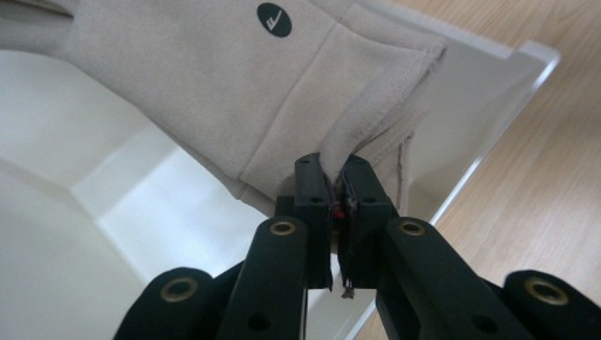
The spot at pixel 340,208 lies at roughly 9.0 centimetres from the camera.
Between the spot at pixel 299,146 and the spot at pixel 173,291, the distance is 7.7 centimetres.
The distance between the lens and the spot at pixel 299,146 is 12.4 centimetres.
As far as I can tell, the spot at pixel 173,291 is 5.9 centimetres from the camera.
The spot at pixel 193,196 appears at a camera distance of 27.0 centimetres.
